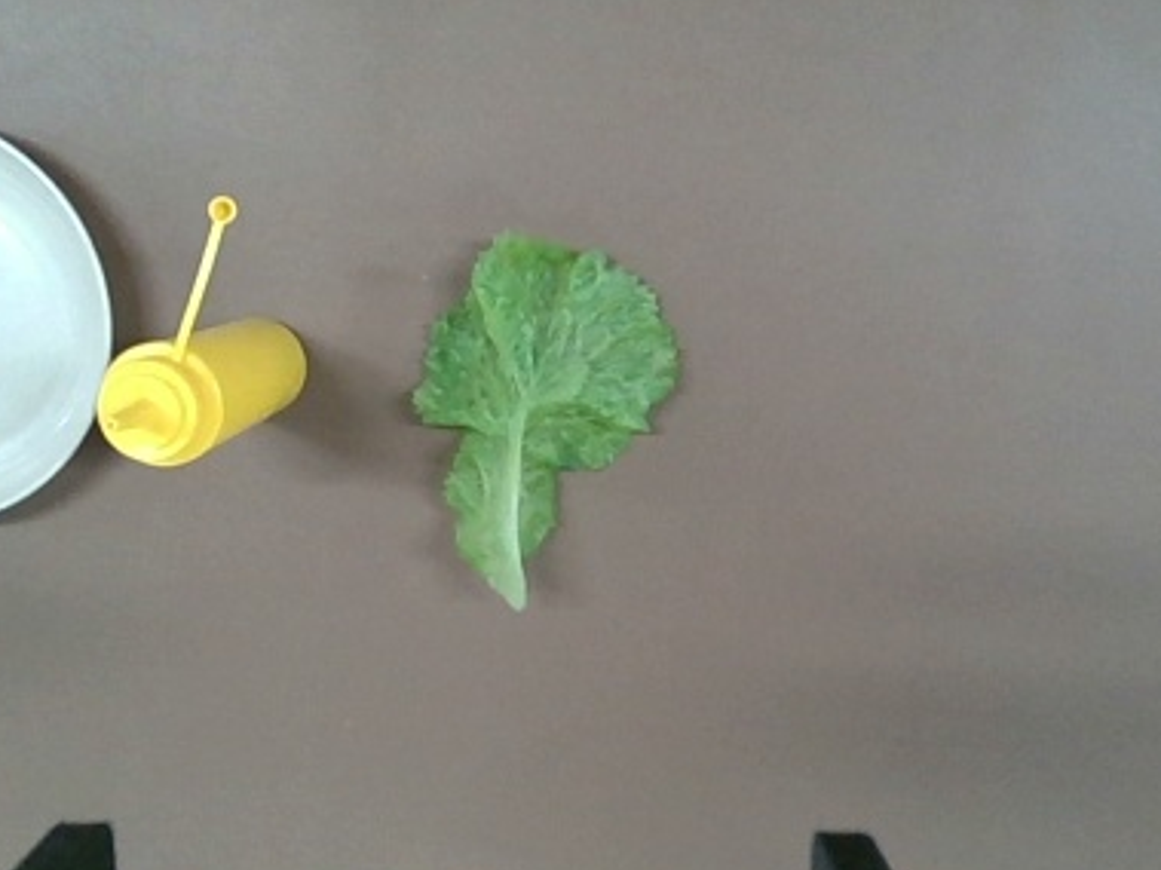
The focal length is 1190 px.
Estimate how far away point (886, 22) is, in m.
0.551
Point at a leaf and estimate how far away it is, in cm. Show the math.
Location: (555, 363)
Opposite edges: (449, 504), (618, 267)
Size in the image = sqrt((618 - 449)^2 + (504 - 267)^2) = 291 px
Real size: about 14.0 cm
Distance = focal length * real size / size in the image = 1190 * 14.0 / 291 = 57.3 cm
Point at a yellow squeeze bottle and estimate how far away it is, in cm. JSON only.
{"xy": [188, 393], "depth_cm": 43.5}
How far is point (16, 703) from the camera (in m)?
0.618
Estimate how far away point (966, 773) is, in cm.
61.0
